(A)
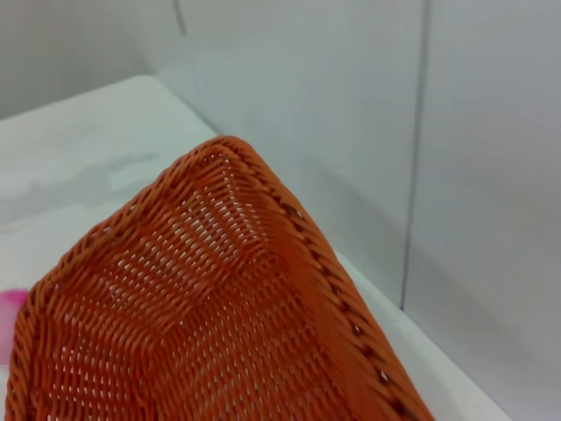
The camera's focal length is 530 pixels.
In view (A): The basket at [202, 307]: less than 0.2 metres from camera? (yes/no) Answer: No.
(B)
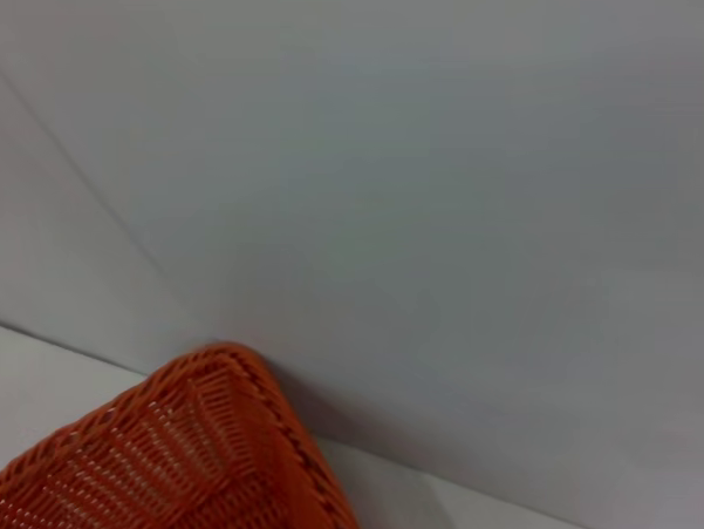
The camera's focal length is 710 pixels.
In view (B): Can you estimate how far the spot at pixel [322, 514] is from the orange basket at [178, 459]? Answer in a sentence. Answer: My estimate is 0.14 metres.
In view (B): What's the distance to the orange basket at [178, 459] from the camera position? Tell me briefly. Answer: About 0.44 metres.
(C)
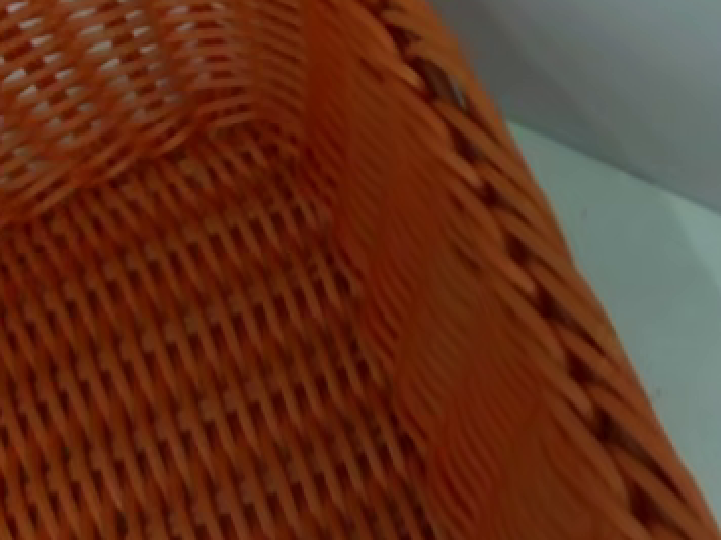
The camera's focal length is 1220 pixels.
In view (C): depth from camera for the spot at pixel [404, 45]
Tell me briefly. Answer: Around 0.23 metres.
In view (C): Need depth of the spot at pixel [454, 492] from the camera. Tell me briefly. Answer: 0.26 metres or so.
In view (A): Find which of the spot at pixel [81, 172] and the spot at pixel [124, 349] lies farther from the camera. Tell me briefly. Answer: Looks like the spot at pixel [81, 172].
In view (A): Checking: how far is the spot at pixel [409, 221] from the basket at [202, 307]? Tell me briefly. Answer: Somewhere around 0.21 metres.
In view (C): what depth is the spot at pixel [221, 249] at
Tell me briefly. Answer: Close to 0.32 metres.
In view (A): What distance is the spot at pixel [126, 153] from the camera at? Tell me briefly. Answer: 0.71 metres, roughly.
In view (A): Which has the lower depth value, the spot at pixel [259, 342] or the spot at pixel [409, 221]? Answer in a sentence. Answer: The closer one is the spot at pixel [409, 221].
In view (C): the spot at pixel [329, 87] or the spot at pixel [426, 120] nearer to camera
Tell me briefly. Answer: Should be the spot at pixel [426, 120].
